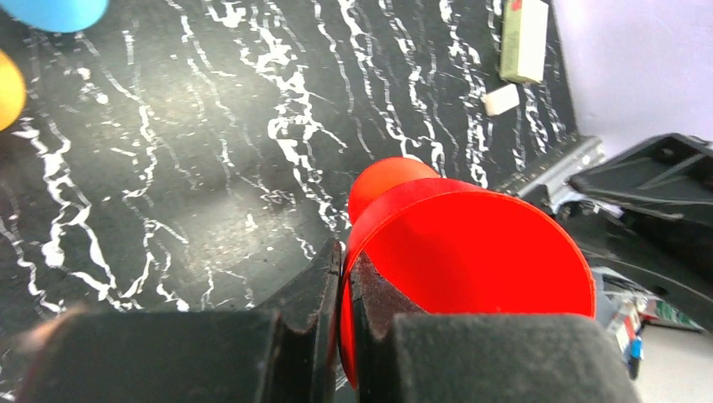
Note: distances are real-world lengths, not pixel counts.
how far away is the point at 399,128 from the point at 191,51
9.6 inches

Depth to the point at 280,53, please.
14.5 inches

From where this photo was taken, how far away is the point at 406,278?
6.6 inches

how about the point at 191,51, is it farther than 5.8 inches from the camera
Yes

Which is closer: the point at 51,173, the point at 591,145?
The point at 51,173

Of the point at 599,179 and the point at 399,128, which lies nearer to the camera?
The point at 599,179

How much is the distance from the point at 406,278 to the point at 599,179?
5.4 inches

